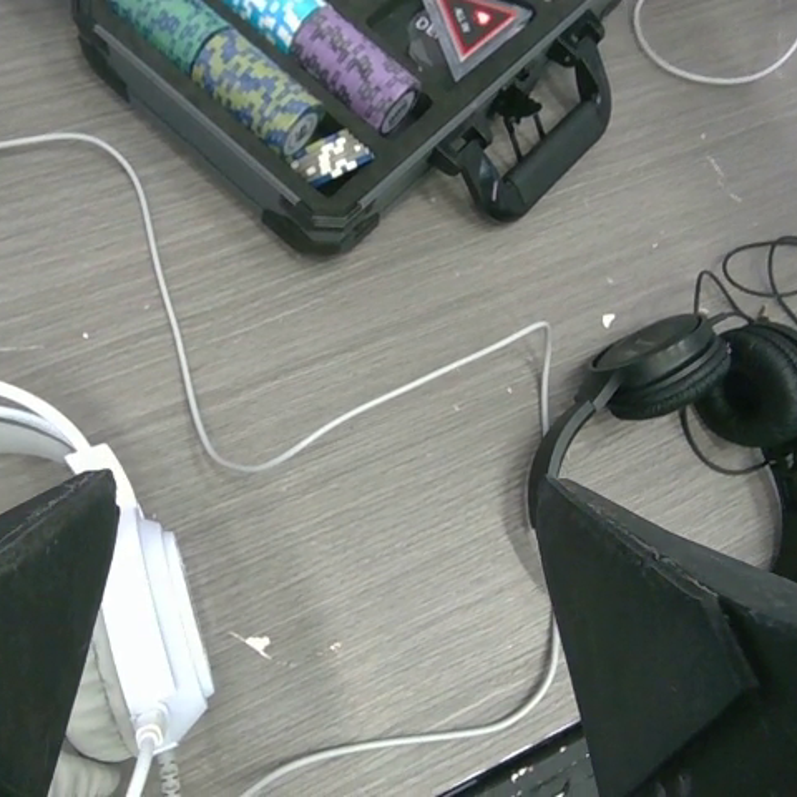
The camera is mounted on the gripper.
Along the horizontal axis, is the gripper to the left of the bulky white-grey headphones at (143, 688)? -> No.
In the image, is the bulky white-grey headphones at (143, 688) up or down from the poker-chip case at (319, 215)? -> Down.
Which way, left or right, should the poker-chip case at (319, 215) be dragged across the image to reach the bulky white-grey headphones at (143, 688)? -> Left.
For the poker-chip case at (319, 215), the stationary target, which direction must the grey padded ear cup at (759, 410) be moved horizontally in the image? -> Left.
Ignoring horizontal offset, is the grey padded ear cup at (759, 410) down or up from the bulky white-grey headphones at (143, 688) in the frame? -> Up.
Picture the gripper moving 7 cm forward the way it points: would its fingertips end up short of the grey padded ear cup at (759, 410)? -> Yes.
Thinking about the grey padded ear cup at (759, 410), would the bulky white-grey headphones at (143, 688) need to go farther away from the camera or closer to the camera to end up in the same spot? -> Farther.
